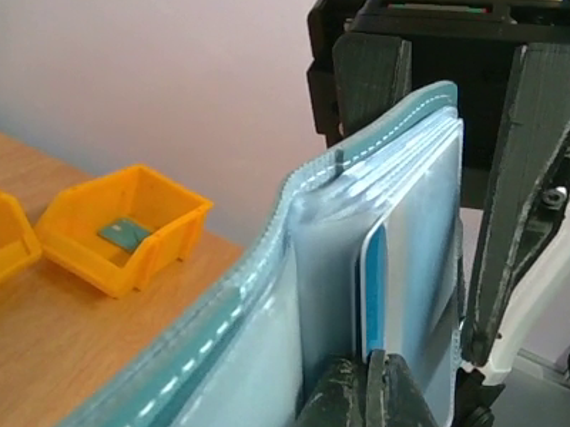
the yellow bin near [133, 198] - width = 16 cm
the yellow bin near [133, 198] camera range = 74 cm
